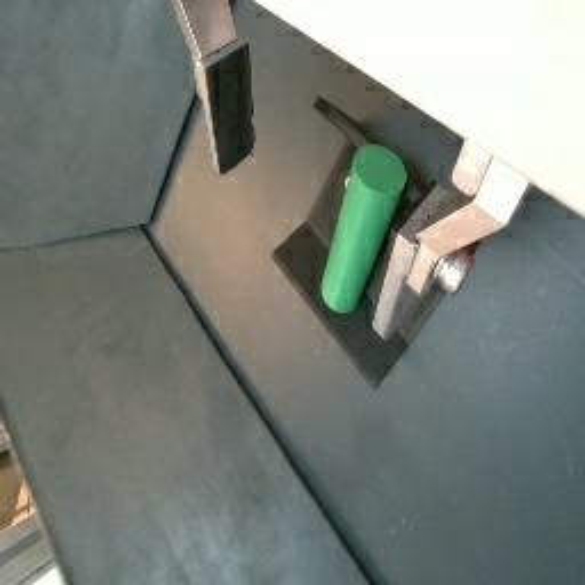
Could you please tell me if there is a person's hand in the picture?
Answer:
No, there is no hand in view.
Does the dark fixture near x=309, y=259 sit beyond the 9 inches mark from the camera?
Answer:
Yes.
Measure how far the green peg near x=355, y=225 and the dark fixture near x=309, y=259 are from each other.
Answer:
Approximately 3.4 inches.
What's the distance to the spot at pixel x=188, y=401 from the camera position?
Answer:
Approximately 14.6 inches.
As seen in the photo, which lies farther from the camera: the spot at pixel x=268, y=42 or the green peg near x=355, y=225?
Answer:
The spot at pixel x=268, y=42.
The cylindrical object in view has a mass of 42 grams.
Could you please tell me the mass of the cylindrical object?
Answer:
42 grams
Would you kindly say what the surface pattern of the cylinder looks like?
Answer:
Plain, with no pattern
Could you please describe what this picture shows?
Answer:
A wrist or gripper camera view shows a green cylinder in a dark holder on a dark grey surface, with gripper fingers reaching in from the upper edge.
